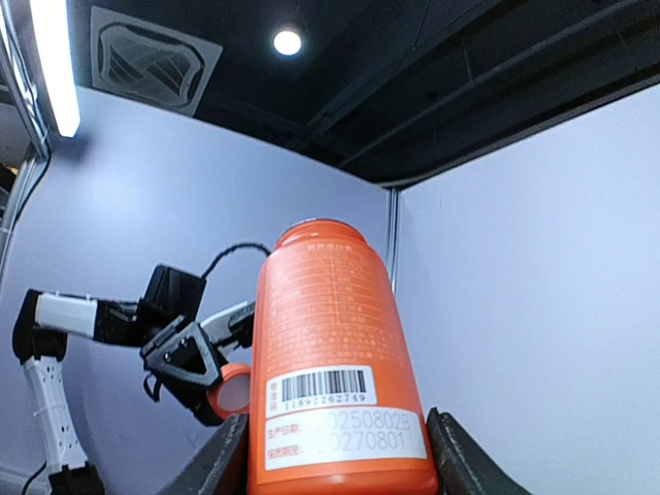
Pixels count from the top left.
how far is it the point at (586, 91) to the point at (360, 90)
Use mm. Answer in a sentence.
A straight line from the point at (586, 91) to the point at (360, 90) would be 1820mm long.
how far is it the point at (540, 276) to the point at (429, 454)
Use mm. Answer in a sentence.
A straight line from the point at (540, 276) to the point at (429, 454) would be 722mm long.
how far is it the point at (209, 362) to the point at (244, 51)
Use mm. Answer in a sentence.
A straight line from the point at (209, 362) to the point at (244, 51) would be 2732mm long.
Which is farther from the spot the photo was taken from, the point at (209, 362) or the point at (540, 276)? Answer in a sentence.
Checking the point at (209, 362) against the point at (540, 276), the farther from the camera turns out to be the point at (540, 276).
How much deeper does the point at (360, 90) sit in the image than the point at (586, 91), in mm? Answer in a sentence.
The point at (360, 90) is farther from the camera than the point at (586, 91) by 901mm.
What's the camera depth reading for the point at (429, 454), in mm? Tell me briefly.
The depth of the point at (429, 454) is 76mm.
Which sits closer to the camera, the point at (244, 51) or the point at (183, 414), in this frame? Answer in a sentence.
Comparing how far the point at (244, 51) and the point at (183, 414) are from the camera, the nearer is the point at (183, 414).
